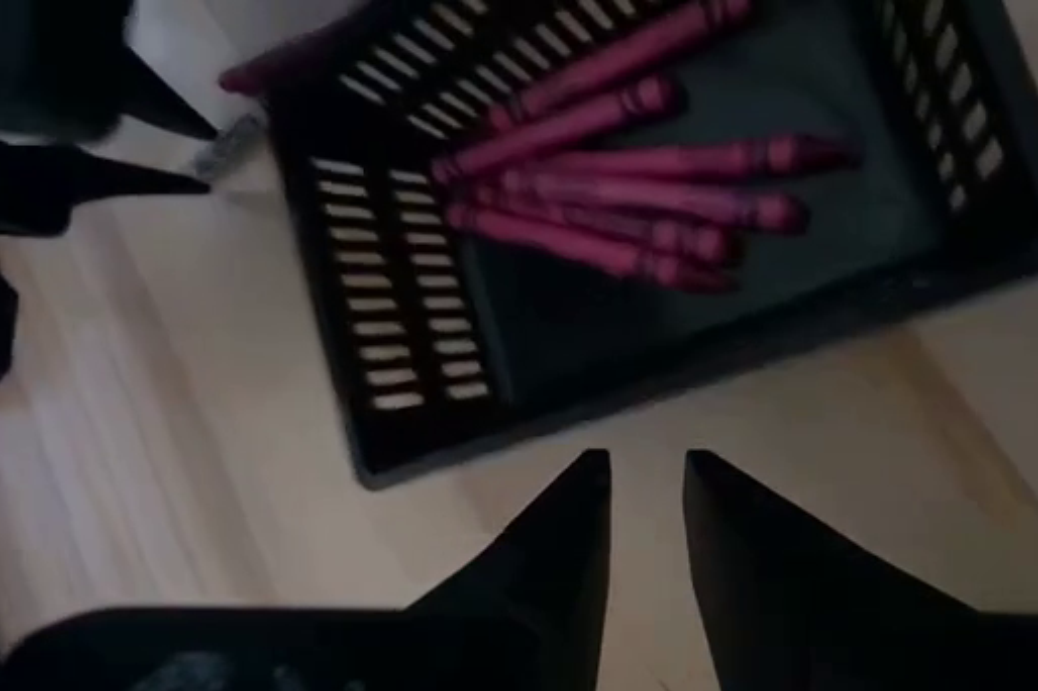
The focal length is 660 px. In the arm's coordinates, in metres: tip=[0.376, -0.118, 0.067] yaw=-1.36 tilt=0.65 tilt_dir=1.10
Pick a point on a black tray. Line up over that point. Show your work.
Black tray: pixel (429, 346)
Where the gripper would land: (768, 452)
Error right in the picture: about -0.089 m
Error up in the picture: about 0.029 m
Picture right, in the arm's axes = (cos(yaw), sin(yaw)) = (cos(-1.36), sin(-1.36)) = (0.209, -0.978)
Picture up, in the arm's axes = (-sin(yaw), cos(yaw)) = (0.978, 0.209)
Move = error right * picture right + error up * picture up = -0.089 * (0.209, -0.978) + 0.029 * (0.978, 0.209) = (0.010, 0.093) m
Goal = tip + move = (0.376, -0.118) + (0.010, 0.093) = (0.386, -0.025) m
Distance to move = sqrt(0.010^2 + 0.093^2) = 0.094 m
Already lined up (within 0.02 m)? 0.094 >= 0.02, so no
